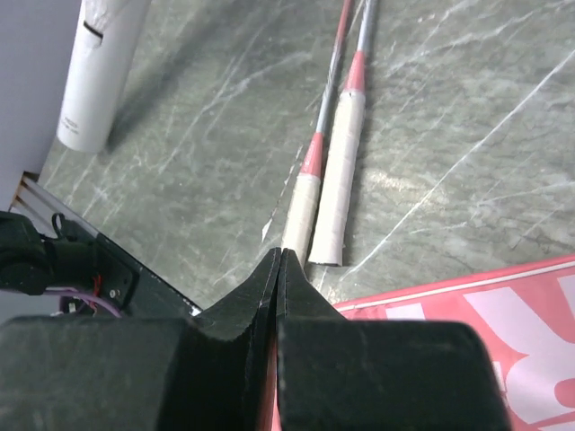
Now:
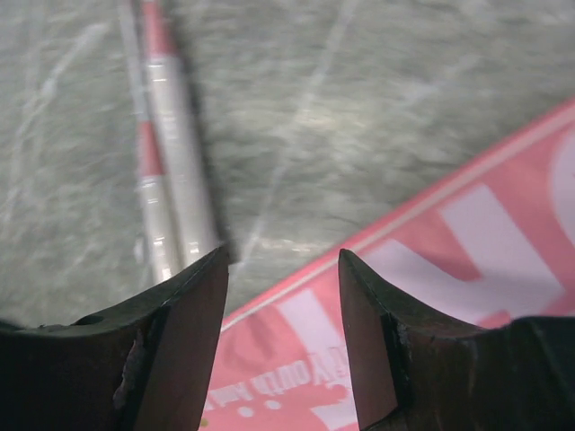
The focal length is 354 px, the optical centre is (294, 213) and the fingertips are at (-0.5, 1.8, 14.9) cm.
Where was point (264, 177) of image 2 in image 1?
[401, 206]
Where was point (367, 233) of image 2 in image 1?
[485, 275]
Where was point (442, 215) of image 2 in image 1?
[559, 283]
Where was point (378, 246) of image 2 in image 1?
[493, 288]
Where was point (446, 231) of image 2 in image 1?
[560, 295]
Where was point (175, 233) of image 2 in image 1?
[312, 225]
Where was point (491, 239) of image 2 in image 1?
out of view
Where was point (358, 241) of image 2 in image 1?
[475, 279]
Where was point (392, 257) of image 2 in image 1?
[503, 299]
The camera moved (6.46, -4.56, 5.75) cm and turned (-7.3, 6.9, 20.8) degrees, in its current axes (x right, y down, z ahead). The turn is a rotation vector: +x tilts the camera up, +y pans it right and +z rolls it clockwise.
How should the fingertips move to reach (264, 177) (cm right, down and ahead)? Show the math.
Match in image 1: (401, 206)
Lens distortion: small
Corrected for the turn = (401, 206) rotated by (7.3, -6.9, -20.8) degrees = (341, 132)
Parallax in x = 341 − 264 = 77 px
Pixels from centre = 341 − 294 = 47 px
Depth = (focal length × move right − pixels from centre × move ahead) ÷ parallax = (354 × 6.46 − 47 × 5.75) ÷ 77 = (2286.84 − 270.25) ÷ 77 = 2016.59 ÷ 77 = 26.2 cm
Right of the camera = (x − centre x) × depth ÷ focal length = (264 − 294) × 26.2 ÷ 354 = -2.2 cm
Down from the camera = (y − centre y) × depth ÷ focal length = (177 − 213) × 26.2 ÷ 354 = -2.7 cm
From the fingertips = (right, down, depth) − fingertips = (-2.2, -2.7, 26.2) − (-0.5, 1.8, 14.9) = (-1.7, -4.5, 11.3) cm
Is that point where the fingertips would close? no
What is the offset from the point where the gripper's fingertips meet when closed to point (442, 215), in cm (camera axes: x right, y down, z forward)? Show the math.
Match in image 1: (559, 283)
Lens distortion: small
Corrected for the turn = (559, 283) rotated by (7.3, -6.9, -20.8) degrees = (497, 151)
Parallax in y = 151 − 215 = -64 px
Pixels from centre = 151 − 213 = -62 px
Depth = (focal length × move down − pixels from centre × move ahead) ÷ parallax = (354 × (-4.56) − (-62) × 5.75) ÷ (-64) = (-1614.24 − (-356.5)) ÷ (-64) = -1257.74 ÷ (-64) = 19.7 cm
Right of the camera = (x − centre x) × depth ÷ focal length = (442 − 294) × 19.7 ÷ 354 = 8.2 cm
Down from the camera = (y − centre y) × depth ÷ focal length = (215 − 213) × 19.7 ÷ 354 = 0.1 cm
From the fingertips = (right, down, depth) − fingertips = (8.2, 0.1, 19.7) − (-0.5, 1.8, 14.9) = (8.7, -1.7, 4.8) cm
Is that point where the fingertips would close? no
